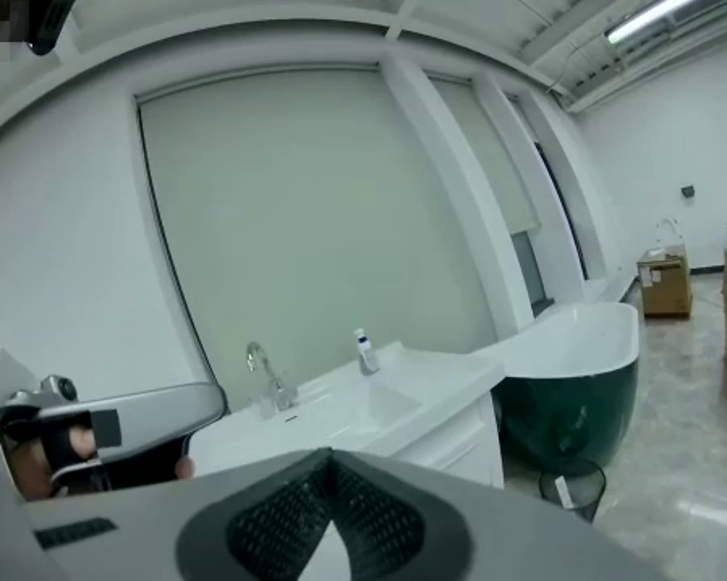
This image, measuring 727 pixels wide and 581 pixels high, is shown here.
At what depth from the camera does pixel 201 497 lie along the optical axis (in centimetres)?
4.9

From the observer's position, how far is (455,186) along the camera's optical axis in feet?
4.77

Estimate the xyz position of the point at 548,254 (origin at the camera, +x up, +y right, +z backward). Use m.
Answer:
(0.364, 1.628, -1.947)

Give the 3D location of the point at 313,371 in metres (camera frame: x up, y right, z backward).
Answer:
(-0.349, -0.218, -1.003)

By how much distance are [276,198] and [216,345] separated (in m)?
0.72

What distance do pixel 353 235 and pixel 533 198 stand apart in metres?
1.78

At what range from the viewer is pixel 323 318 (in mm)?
1068

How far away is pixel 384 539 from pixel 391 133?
1.75 m

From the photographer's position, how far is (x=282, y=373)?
0.95 m

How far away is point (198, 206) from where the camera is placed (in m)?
0.95

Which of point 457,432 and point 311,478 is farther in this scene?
point 457,432

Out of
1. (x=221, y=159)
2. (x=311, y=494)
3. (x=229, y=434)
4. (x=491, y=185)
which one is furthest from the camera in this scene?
(x=491, y=185)

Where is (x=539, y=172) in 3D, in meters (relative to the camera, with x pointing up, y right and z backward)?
(1.040, 1.483, -1.817)

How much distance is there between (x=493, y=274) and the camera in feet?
4.65

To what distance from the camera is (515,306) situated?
1373mm

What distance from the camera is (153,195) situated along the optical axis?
0.88m

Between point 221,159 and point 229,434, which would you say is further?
point 221,159

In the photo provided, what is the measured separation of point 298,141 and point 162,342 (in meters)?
1.15

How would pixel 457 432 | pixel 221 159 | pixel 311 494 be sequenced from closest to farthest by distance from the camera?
1. pixel 311 494
2. pixel 457 432
3. pixel 221 159

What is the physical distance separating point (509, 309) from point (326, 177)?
126.9 centimetres

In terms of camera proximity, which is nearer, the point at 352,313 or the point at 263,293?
the point at 263,293

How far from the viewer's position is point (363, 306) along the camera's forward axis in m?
1.15

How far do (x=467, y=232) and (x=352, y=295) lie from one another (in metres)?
0.87
